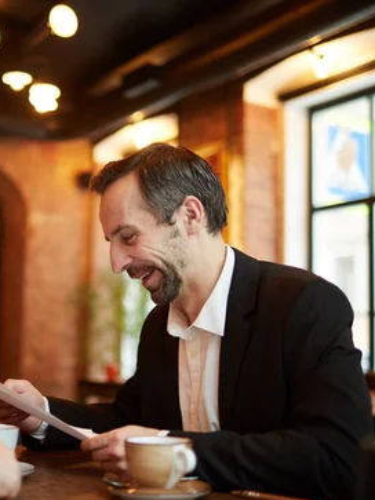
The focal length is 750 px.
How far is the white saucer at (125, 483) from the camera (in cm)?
144.8
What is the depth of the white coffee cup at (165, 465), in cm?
129.2
